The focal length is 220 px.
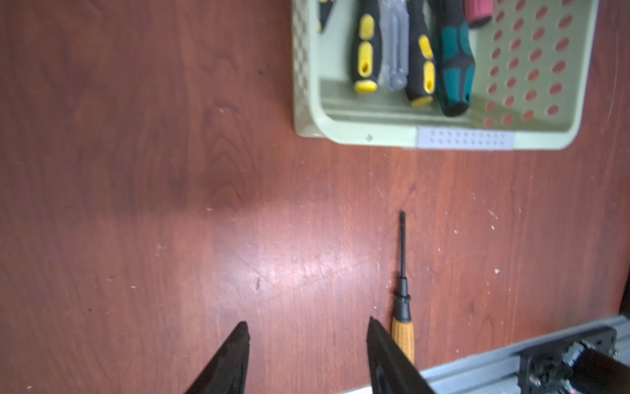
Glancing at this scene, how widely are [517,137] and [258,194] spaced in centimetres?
19.2

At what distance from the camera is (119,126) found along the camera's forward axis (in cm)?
16.1

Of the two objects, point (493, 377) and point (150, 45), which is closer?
point (150, 45)

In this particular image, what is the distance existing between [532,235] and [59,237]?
484mm

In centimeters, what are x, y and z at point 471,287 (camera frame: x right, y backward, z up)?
(19.3, -26.7, -10.0)

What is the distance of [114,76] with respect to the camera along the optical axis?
0.156m

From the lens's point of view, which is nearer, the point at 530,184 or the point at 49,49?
the point at 49,49

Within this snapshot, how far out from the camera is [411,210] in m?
0.232

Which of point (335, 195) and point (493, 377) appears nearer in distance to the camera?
point (335, 195)

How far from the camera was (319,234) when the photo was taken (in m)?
0.209

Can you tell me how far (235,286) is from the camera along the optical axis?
19.5 centimetres

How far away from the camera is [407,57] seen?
196 millimetres

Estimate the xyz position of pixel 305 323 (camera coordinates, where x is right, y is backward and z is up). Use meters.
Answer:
(-0.006, -0.216, -0.114)

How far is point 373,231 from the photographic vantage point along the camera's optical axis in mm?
223

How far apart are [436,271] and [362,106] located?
188 mm

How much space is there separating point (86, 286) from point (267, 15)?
24.1 centimetres

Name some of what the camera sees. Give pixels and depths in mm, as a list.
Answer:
- orange-handled screwdriver (403, 300): 227 mm

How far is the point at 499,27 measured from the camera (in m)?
0.207
